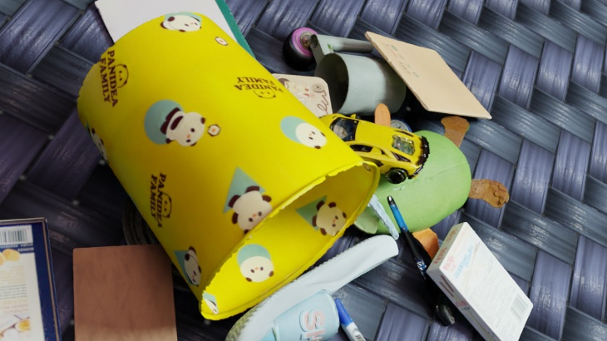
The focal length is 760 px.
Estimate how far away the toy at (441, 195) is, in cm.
100.4
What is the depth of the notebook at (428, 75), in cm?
109.7
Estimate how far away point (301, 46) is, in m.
1.056
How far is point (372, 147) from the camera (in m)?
0.907
